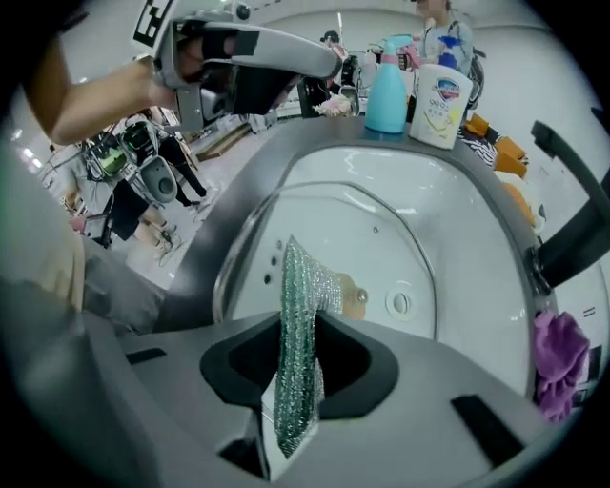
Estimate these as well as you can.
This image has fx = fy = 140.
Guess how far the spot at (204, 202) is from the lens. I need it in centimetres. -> 156.0 centimetres.
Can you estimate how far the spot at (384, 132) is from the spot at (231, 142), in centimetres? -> 354.7 centimetres.
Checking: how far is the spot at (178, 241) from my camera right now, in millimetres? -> 1278 millimetres.
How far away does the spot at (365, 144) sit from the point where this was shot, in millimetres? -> 210 millimetres.
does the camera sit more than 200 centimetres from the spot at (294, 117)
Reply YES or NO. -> YES.
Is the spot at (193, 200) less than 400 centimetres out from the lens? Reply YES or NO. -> YES.
